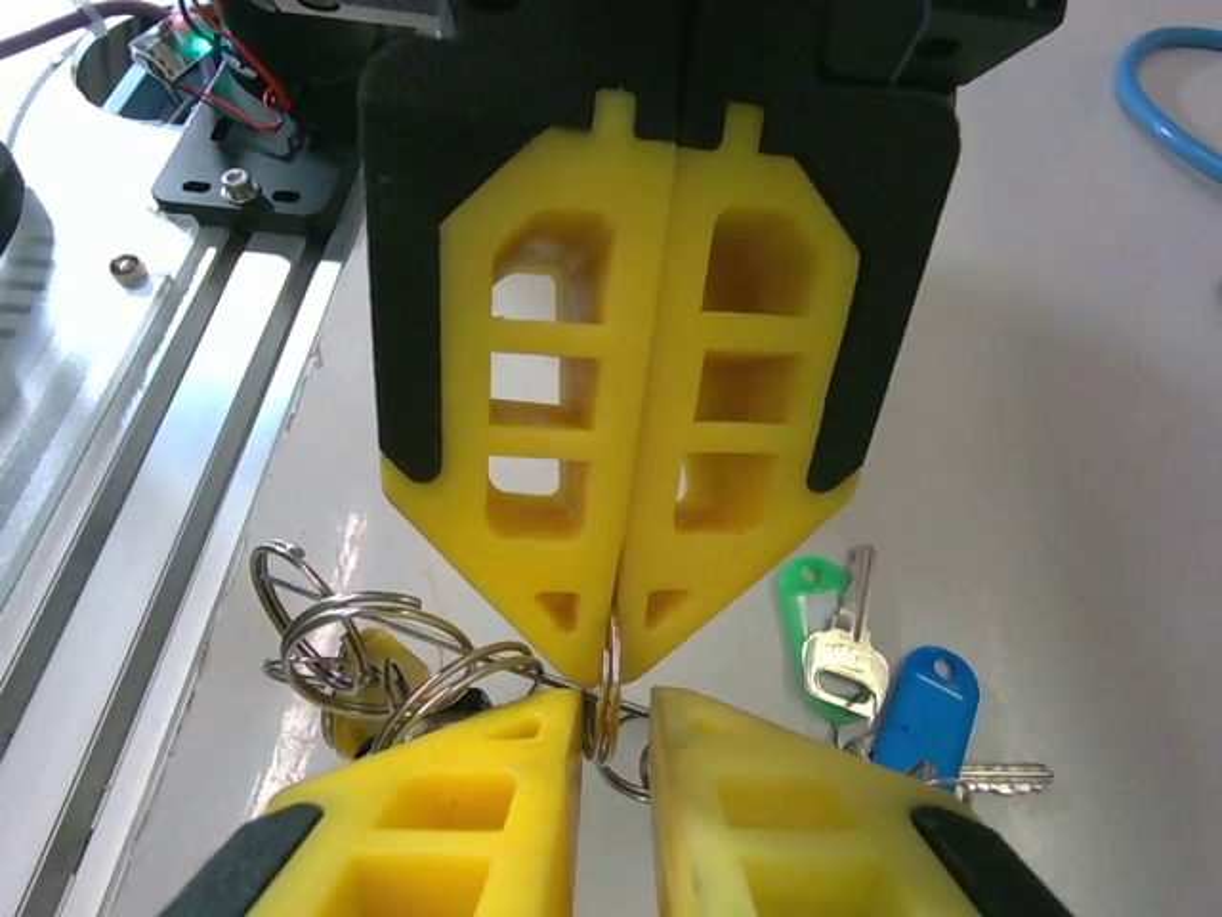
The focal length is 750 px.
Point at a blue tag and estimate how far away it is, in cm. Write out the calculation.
Position in the image: (936, 696)
Endpoints: (890, 700), (972, 724)
Size in pixels = sqrt((972 - 890)**2 + (724 - 700)**2) = 85 px
Actual size ~ 2.2 cm
Depth = focal length * actual size / size in pixels = 750 * 2.2 / 85 = 19.4 cm
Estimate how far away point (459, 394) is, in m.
0.071
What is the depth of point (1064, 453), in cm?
25.4
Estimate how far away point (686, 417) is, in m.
0.076
